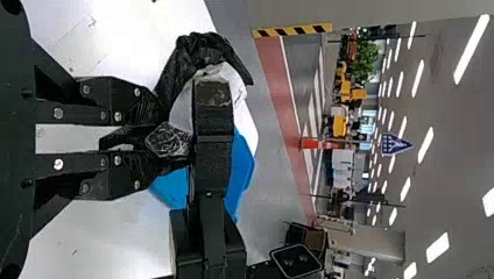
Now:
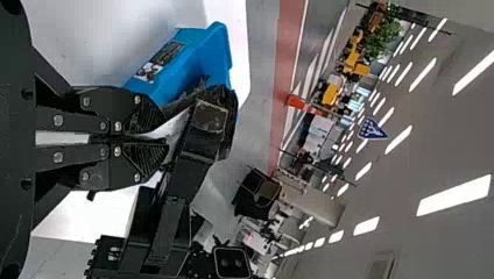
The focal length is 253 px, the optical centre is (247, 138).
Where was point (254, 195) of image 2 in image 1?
hidden
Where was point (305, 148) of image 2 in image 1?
[336, 185]
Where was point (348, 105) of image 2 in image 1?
[361, 130]
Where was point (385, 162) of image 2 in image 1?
[422, 171]
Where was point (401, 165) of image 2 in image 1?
[441, 169]
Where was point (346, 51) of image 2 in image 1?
[337, 83]
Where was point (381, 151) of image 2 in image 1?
[414, 161]
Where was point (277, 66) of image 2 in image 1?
[279, 116]
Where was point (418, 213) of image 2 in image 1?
[487, 213]
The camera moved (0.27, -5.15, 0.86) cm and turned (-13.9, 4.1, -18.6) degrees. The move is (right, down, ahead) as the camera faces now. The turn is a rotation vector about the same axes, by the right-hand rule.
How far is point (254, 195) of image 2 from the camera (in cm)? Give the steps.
In image 1: hidden, so can't triangulate
Depth ≈ 439.7 cm
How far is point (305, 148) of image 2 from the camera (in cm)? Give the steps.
In image 1: (336, 185)
Lens distortion: small
Without the rotation = (336, 185) rotated by (13.9, -4.1, 18.6) degrees = (305, 146)
Parallax in y = 146 - 148 = -2 px, too small to triangulate
Depth ≈ 870.0 cm
